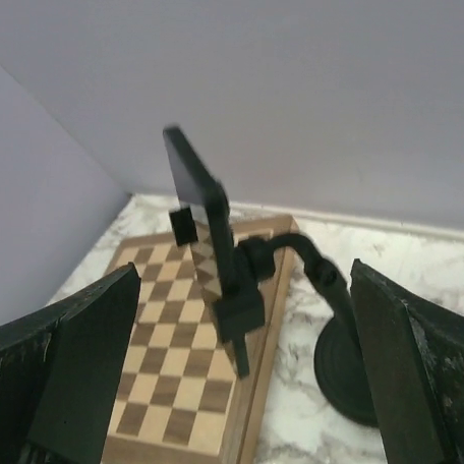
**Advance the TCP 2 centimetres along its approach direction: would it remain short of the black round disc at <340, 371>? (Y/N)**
Y

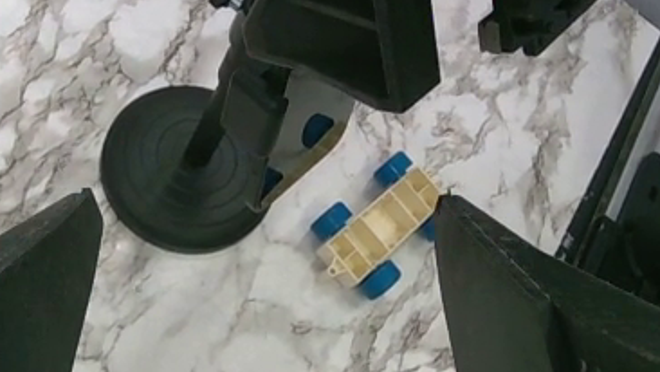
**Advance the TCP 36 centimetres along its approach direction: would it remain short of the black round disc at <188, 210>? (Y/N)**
N

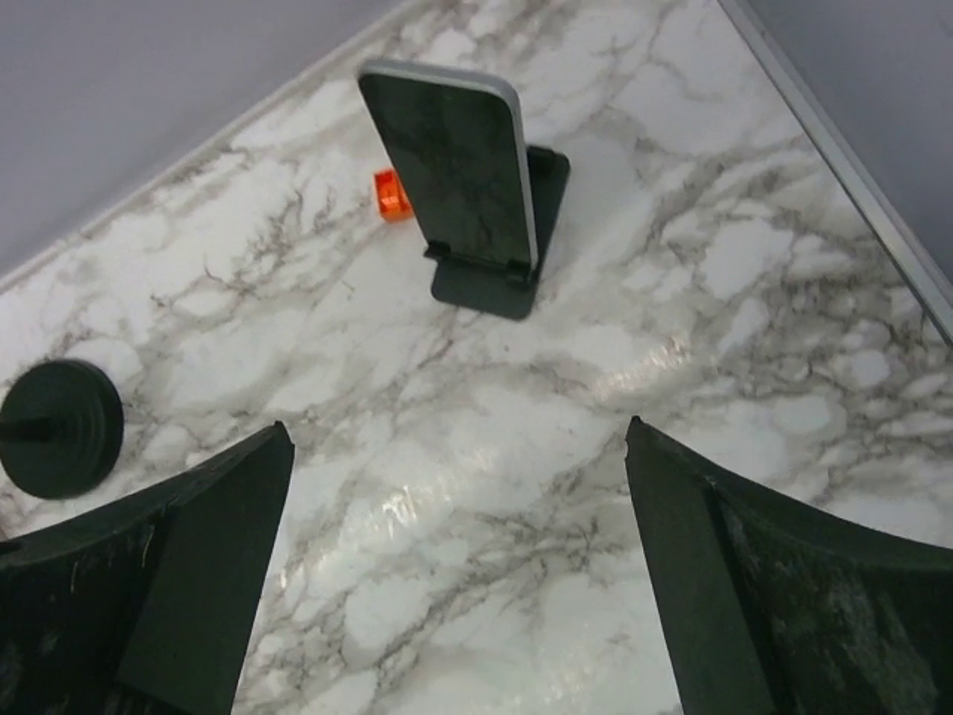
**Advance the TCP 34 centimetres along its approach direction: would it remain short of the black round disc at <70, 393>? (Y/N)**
N

